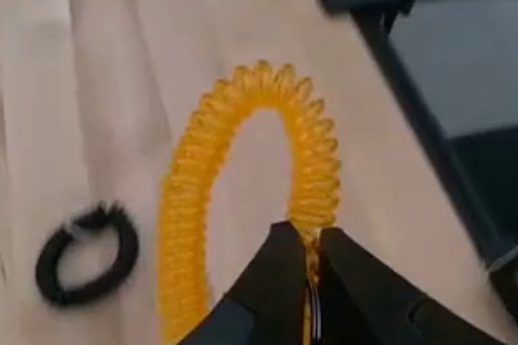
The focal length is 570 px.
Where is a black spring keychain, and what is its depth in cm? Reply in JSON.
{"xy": [105, 216], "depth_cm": 29.4}
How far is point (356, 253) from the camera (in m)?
0.09
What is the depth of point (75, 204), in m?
0.31
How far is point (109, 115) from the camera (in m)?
0.34
